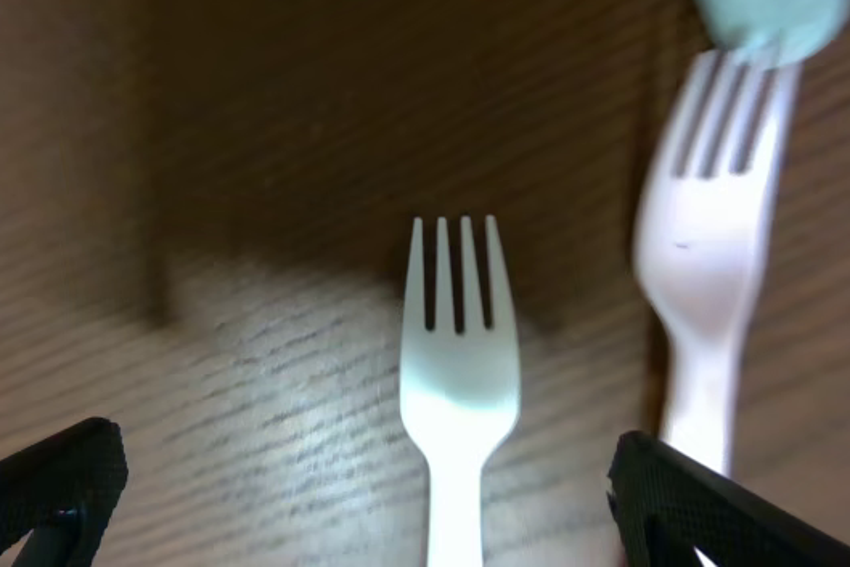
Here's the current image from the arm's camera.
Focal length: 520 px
Input: Could you tell me the side and height adjustment to line the gripper up with the fork at <709, 195> (millimeters)?
Output: right 72 millimeters, then up 41 millimeters
Input: how far ahead of the gripper tips is the fork at <709, 195> along its axis
(Unit: millimeters)
Output: around 34 millimeters
